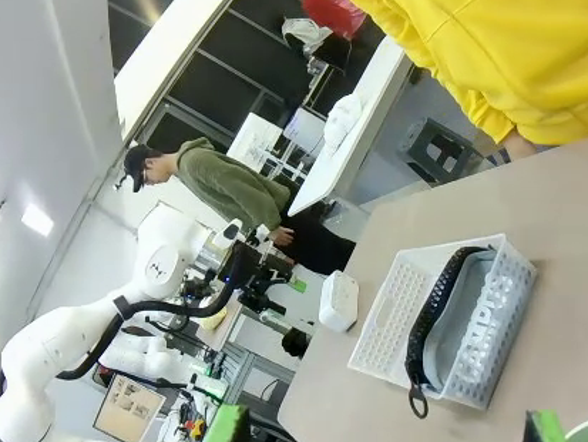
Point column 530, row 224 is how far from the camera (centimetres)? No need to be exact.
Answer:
Around 73 cm
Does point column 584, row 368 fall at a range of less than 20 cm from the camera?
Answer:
No
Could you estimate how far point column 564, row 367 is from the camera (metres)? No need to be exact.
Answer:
Around 0.51 m
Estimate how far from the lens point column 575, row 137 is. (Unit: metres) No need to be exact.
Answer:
Around 0.71 m
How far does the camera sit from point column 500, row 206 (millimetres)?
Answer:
Around 856 mm
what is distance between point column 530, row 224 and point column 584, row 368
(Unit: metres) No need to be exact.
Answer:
Around 0.30 m
